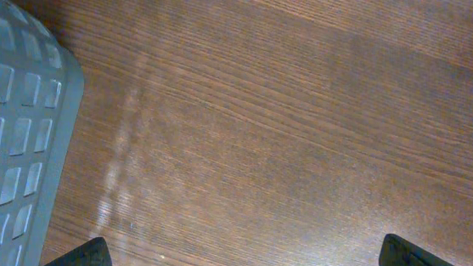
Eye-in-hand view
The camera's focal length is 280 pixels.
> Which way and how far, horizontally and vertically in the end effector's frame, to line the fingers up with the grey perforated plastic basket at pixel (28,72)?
The in-plane displacement from the gripper axis to the grey perforated plastic basket at pixel (28,72) amounts to 0.145 m to the left and 0.040 m up.
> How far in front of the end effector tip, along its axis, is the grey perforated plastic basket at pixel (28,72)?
0.116 m more.
